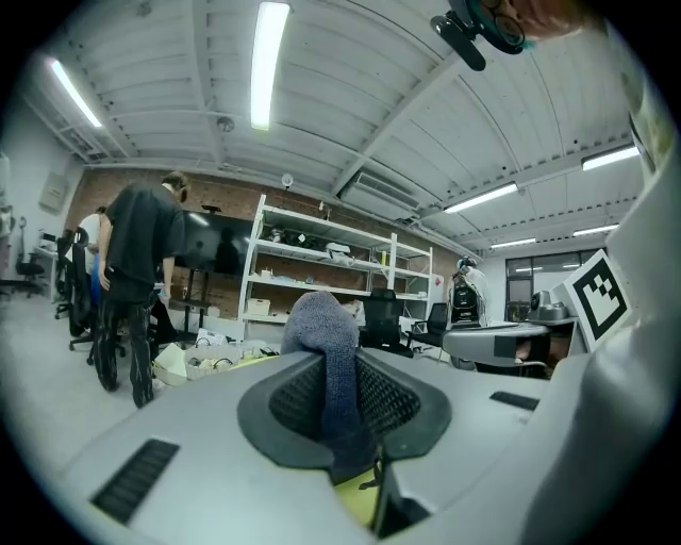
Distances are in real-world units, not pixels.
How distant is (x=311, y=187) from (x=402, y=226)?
2.195 metres

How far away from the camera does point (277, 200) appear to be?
2518 millimetres

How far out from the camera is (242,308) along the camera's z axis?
63.82 inches

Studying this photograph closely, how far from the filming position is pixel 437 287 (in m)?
3.120

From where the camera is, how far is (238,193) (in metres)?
2.257

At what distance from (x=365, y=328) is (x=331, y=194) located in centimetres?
241.6

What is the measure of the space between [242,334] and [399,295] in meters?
2.646

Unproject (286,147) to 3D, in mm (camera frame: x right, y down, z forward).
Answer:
(-762, -1843, 2026)

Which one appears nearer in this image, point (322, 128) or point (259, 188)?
point (322, 128)

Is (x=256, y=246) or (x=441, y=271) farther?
(x=441, y=271)

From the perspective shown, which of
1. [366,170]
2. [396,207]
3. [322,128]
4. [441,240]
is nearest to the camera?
[322,128]

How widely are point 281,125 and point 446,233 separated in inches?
189.40

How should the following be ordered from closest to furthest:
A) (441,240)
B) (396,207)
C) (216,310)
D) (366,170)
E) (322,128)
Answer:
(322,128) → (216,310) → (366,170) → (396,207) → (441,240)

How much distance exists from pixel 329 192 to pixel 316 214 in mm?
628

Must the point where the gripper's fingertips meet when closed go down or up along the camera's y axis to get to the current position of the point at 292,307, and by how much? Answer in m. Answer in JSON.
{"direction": "down", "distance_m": 0.543}

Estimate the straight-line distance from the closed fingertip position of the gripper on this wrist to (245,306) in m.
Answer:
2.075

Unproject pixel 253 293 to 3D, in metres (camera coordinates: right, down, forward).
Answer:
(-1.259, 0.353, 2.256)

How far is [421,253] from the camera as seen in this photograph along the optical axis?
2.941 metres

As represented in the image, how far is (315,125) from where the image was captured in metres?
1.637

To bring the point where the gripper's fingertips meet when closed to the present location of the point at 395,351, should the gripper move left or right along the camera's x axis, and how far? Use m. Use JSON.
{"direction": "right", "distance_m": 0.606}

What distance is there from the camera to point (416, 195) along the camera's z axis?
2.843 m

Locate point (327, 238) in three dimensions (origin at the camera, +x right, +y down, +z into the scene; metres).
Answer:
(-0.183, -0.545, 2.802)

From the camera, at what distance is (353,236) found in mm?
2573

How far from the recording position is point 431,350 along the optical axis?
279.8 cm

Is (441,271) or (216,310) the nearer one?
(216,310)

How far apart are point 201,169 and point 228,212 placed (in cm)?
88.4

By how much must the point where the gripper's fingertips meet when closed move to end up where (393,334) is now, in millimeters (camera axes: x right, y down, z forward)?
(715, 793, 1844)
